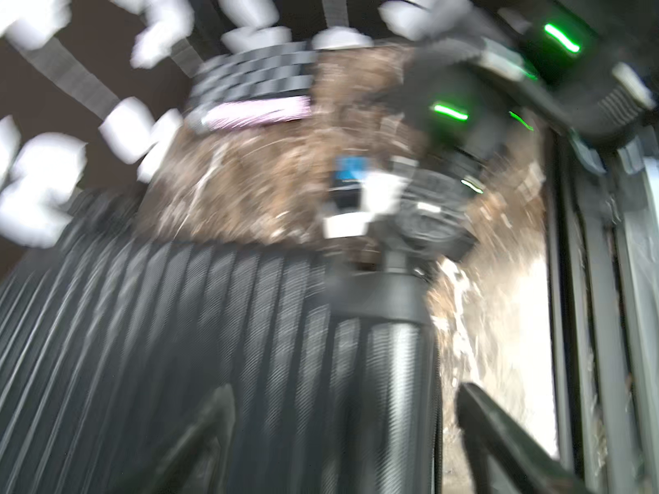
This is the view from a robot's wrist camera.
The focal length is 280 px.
**Need depth of pixel (299, 202) from the camera. Answer in millimeters.**
472 mm

**Need depth of pixel (190, 434) from the camera. Answer in millimeters.**
74 mm

**Need depth of pixel (532, 411) from the camera. Answer in millimeters.**
294 mm

**Need depth of pixel (234, 439) from the camera. Answer in millimeters.**
171 mm

**Need depth of pixel (29, 351) from the camera. Answer in millimeters.**
234 mm

**Need depth of pixel (234, 81) from the camera. Answer in millimeters.**
585 mm

**What's the distance to pixel (77, 164) from the camera position (millimeters)?**
492 mm

